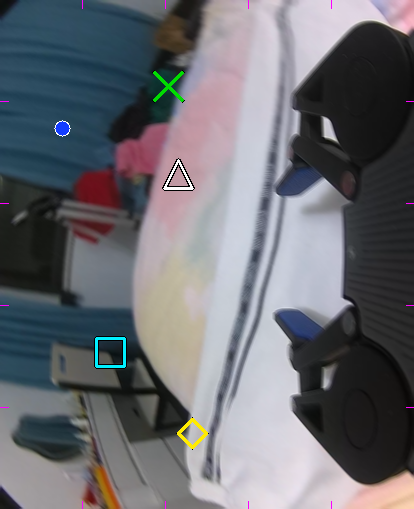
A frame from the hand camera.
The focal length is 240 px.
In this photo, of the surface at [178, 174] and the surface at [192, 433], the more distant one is the surface at [178, 174].
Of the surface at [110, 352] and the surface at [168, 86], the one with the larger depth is the surface at [110, 352].
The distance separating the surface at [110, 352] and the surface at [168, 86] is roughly 158.7 centimeters.
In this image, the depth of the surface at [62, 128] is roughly 115.1 centimeters.
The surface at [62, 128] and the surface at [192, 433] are 173.2 centimeters apart.
